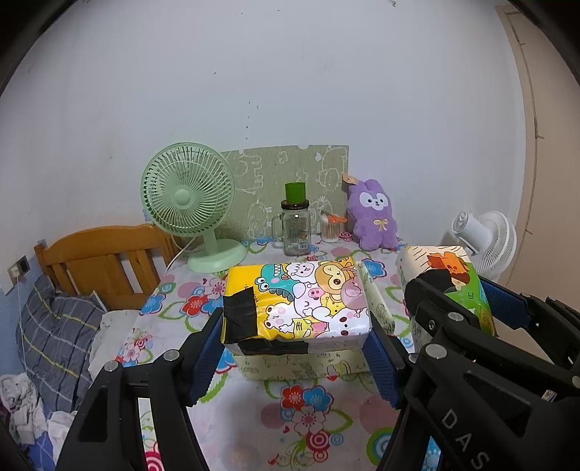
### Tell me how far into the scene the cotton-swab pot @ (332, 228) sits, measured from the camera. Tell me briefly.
That's 63.3 cm.

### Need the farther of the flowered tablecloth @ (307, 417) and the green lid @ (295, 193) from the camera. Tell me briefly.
The more distant is the green lid.

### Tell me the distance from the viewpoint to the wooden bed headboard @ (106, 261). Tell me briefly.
65.0 cm from the camera.

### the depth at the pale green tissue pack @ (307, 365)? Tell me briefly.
It's roughly 25.3 cm from the lens.

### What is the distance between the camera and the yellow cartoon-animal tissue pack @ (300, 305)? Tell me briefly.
About 10.7 cm from the camera.

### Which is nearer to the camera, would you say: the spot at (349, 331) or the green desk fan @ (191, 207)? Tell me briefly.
The spot at (349, 331).

